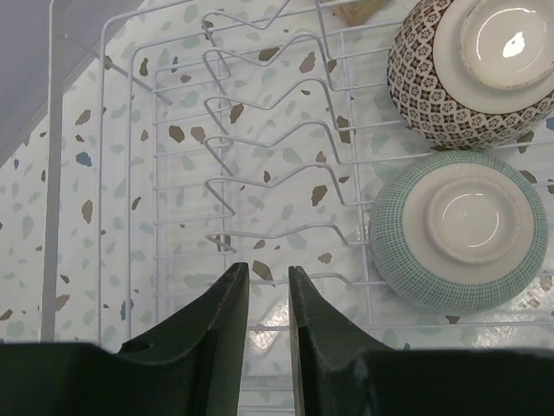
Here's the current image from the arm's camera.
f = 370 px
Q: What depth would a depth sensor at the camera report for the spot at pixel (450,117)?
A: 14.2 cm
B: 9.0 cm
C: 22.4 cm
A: C: 22.4 cm
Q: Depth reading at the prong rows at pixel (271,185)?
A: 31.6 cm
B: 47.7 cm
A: A: 31.6 cm
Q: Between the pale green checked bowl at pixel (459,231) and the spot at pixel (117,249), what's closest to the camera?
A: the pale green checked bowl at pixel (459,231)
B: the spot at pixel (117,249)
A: A: the pale green checked bowl at pixel (459,231)
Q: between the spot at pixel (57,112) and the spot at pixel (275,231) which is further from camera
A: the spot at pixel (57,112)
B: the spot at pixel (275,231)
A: B: the spot at pixel (275,231)
